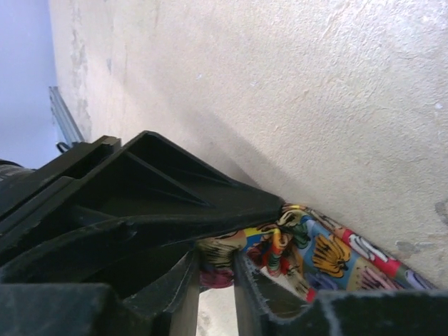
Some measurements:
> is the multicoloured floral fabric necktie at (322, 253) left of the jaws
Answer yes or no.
No.
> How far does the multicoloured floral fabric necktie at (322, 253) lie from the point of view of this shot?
About 13.5 cm.
